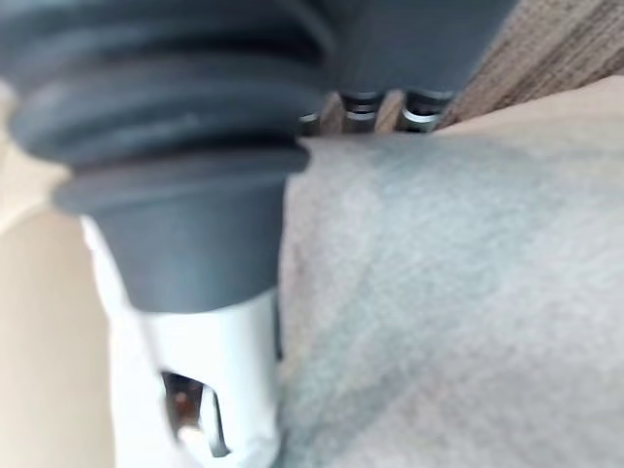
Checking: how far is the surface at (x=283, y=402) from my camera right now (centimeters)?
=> ~9.6 centimeters.
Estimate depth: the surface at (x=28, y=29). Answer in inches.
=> ~1.8 inches.
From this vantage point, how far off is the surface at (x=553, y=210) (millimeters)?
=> ~92 millimeters.
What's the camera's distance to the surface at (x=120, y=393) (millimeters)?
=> ~74 millimeters.
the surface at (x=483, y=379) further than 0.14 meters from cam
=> No.
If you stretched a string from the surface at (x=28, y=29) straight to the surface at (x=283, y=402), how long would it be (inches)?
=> ~4.2 inches.
